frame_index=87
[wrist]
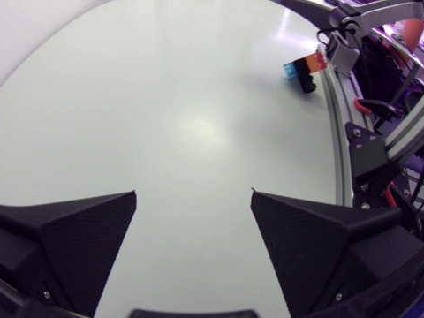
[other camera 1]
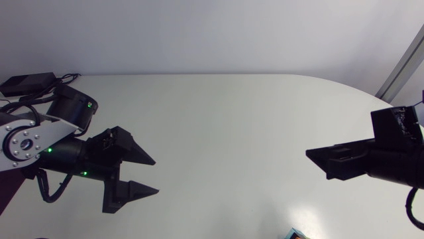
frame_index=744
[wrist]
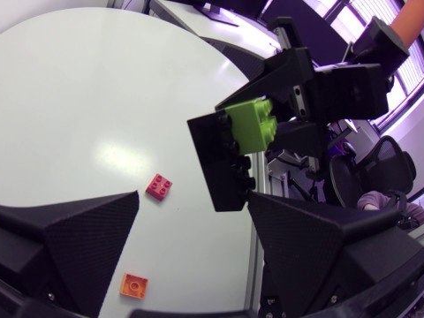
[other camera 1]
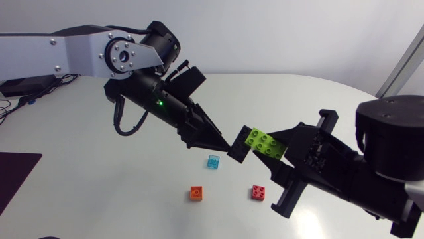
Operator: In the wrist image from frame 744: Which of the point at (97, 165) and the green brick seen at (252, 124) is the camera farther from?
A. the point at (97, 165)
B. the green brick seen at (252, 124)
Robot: A. the point at (97, 165)
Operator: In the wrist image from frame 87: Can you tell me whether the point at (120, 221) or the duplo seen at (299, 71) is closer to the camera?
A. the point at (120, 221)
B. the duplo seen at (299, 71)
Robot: A. the point at (120, 221)
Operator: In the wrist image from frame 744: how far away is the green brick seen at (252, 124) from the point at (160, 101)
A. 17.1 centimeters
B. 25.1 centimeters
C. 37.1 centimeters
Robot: C. 37.1 centimeters
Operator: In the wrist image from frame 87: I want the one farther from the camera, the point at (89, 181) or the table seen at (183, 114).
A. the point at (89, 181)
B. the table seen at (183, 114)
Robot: B. the table seen at (183, 114)
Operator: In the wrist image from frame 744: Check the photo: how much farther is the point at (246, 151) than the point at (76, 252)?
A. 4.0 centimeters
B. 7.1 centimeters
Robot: B. 7.1 centimeters
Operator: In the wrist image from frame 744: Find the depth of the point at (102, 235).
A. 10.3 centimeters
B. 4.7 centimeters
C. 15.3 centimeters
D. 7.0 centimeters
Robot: D. 7.0 centimeters
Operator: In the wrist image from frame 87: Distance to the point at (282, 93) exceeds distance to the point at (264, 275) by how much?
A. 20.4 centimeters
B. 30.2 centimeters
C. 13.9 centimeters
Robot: C. 13.9 centimeters
